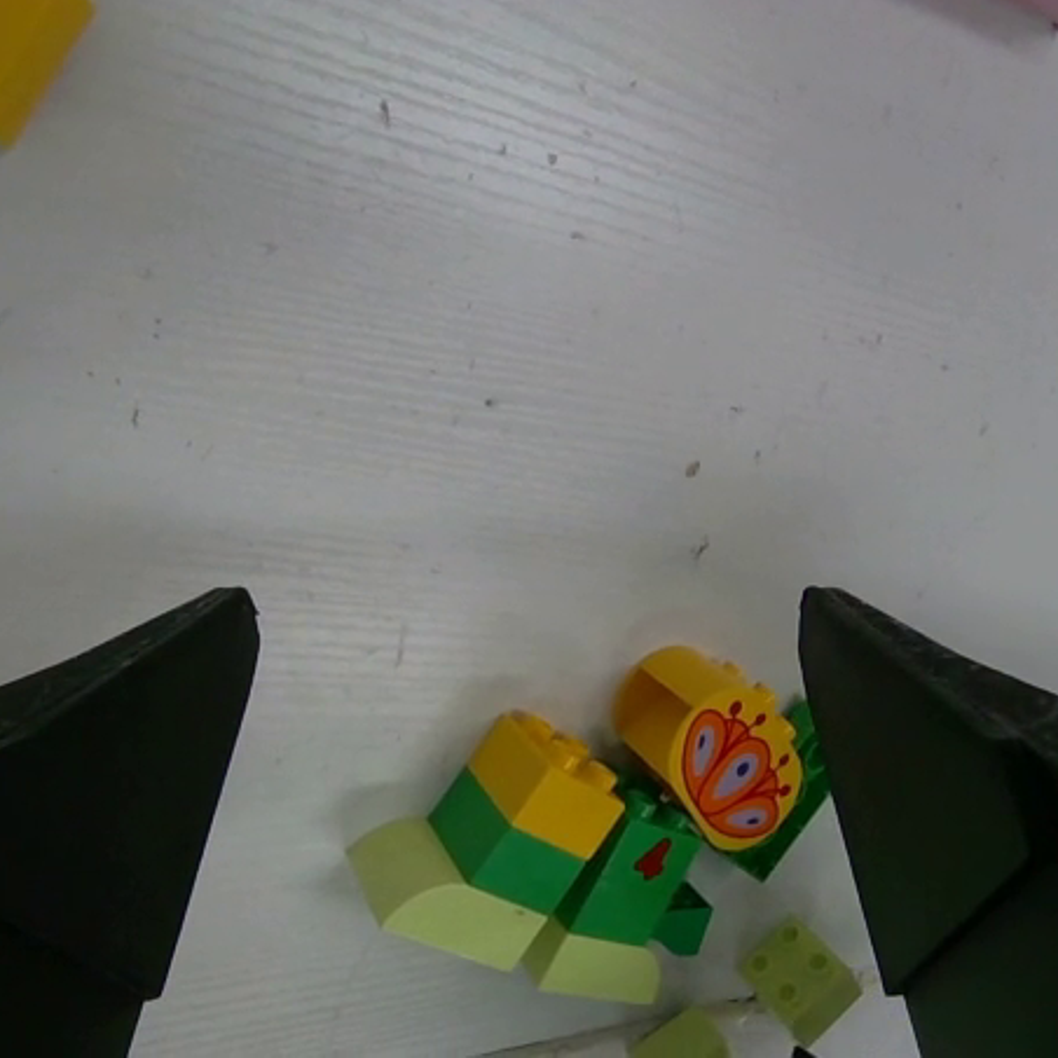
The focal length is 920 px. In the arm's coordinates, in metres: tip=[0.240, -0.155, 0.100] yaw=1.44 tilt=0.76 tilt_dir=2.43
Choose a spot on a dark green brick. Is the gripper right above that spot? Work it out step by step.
Dark green brick: pixel (511, 864)
Where the gripper would land: (360, 487)
Error right in the image ~ 0.027 m
Error up in the image ~ -0.102 m
Image right, in the arm's axes = (cos(yaw), sin(yaw)) = (cos(1.44), sin(1.44)) = (0.130, 0.991)
Image up, in the arm's axes = (-sin(yaw), cos(yaw)) = (-0.991, 0.130)
Move = error right * image right + error up * image up = 0.027 * (0.130, 0.991) + (-0.102) * (-0.991, 0.130) = (0.105, 0.013) m
Target = tip + move = (0.240, -0.155) + (0.105, 0.013) = (0.345, -0.142) m
Length of the move = sqrt(0.105**2 + 0.013**2) = 0.106 m
Lined up (within 0.02 m)? 0.106 >= 0.02, so no
